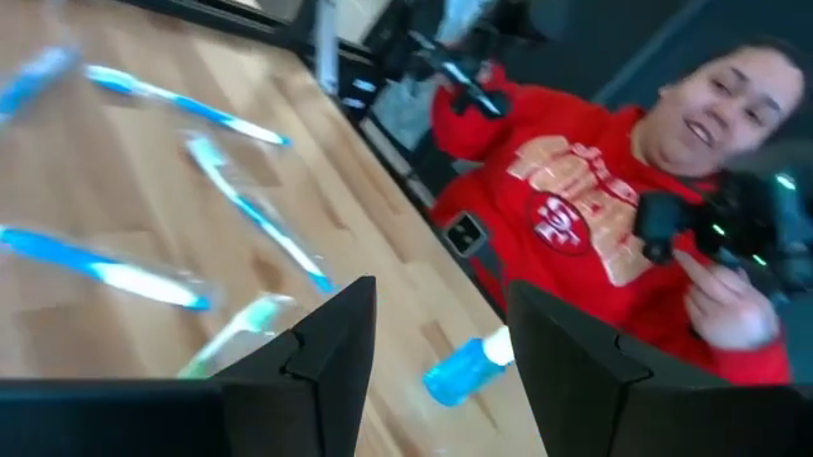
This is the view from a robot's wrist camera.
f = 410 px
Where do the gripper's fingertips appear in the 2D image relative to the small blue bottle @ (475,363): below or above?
Above.
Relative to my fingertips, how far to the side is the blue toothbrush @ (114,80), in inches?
Left by 11.1 inches.
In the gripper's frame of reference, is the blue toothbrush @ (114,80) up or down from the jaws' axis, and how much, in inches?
Up by 2.3 inches.
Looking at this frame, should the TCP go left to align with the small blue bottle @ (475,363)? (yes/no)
No.
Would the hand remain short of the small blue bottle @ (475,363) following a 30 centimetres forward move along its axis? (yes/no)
No.
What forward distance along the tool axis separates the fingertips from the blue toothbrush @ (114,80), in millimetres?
300 millimetres.
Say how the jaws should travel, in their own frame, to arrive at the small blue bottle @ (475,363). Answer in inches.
Right by 1.6 inches, down by 6.0 inches and forward by 6.7 inches.
